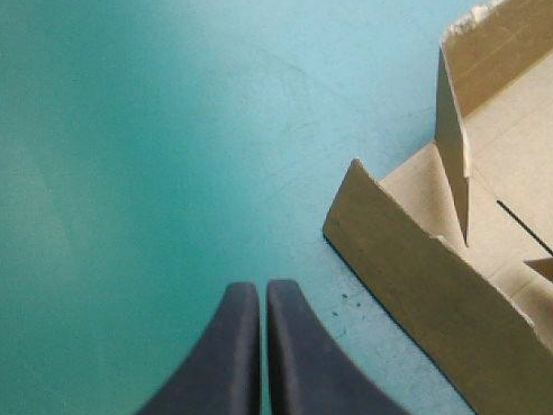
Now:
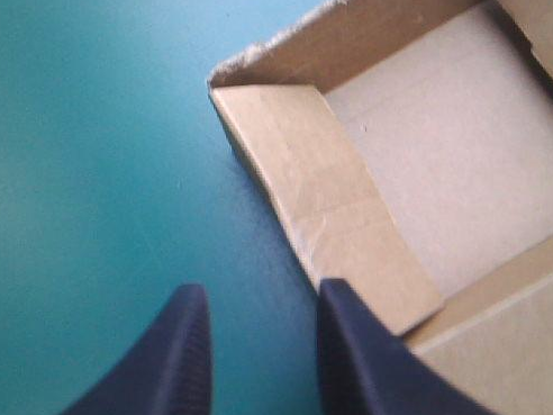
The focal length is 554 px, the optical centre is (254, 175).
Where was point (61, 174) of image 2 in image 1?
[186, 110]
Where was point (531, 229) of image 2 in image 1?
out of view
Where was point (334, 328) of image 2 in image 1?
on the gripper
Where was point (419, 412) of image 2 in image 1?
on the gripper
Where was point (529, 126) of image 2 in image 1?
out of view
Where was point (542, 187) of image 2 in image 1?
out of view
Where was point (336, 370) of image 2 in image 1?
on the gripper
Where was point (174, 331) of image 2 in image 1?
on the gripper
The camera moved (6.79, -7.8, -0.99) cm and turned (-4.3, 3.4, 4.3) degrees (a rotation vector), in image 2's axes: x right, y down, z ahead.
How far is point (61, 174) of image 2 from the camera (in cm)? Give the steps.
In image 1: (186, 110)
Lens distortion: small
Corrected for the turn = (186, 110) rotated by (4.3, -3.4, -4.3) degrees = (145, 73)
Disparity in y = 73 - 174 = -101 px
Pixels from centre = 73 - 175 = -102 px
Depth = (focal length × move down - pixels from centre × move ahead) / disparity = (554 × (-7.8) - (-102) × (-0.99)) / (-101) = (-4321.2 - 100.98) / (-101) = -4422.18 / (-101) = 43.8 cm
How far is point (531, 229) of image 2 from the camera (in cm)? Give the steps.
In image 1: out of view, so can't triangulate
Estimated depth ≈ 38.3 cm
